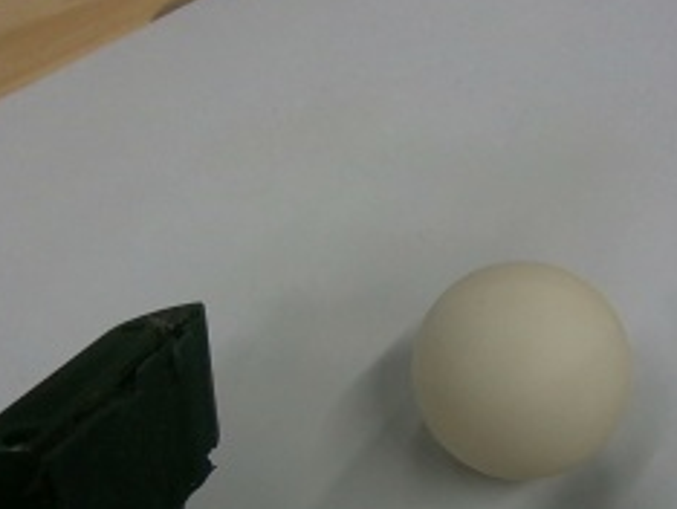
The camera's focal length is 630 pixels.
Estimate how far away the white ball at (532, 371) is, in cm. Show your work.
Real span ≈ 3.8 cm
Opposite edges: (412, 371), (629, 371)
Span in the image = 629 − 412 = 217 px
Depth = focal length × real span ÷ span in the image = 630 × 3.8 ÷ 217 = 11.0 cm
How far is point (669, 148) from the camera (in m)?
0.183
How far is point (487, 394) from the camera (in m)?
0.102
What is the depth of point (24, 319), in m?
0.143
